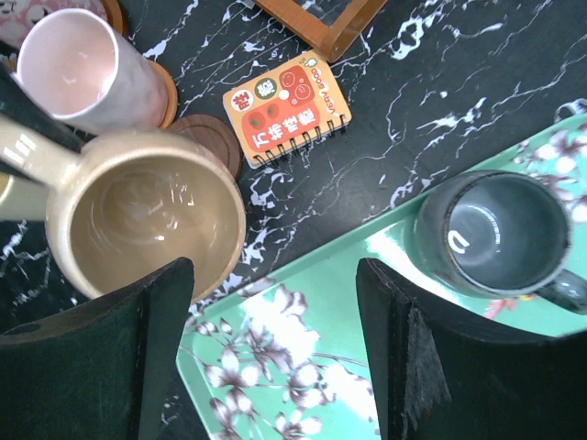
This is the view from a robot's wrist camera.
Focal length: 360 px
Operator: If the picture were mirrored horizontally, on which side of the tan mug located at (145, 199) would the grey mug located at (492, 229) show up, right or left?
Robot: left
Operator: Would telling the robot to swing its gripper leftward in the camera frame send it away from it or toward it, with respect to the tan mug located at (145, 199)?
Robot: toward it
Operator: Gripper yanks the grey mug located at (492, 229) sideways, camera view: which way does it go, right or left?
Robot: left
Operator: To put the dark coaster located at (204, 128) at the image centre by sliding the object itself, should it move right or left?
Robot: right
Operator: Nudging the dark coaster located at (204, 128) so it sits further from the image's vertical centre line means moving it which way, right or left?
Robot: left
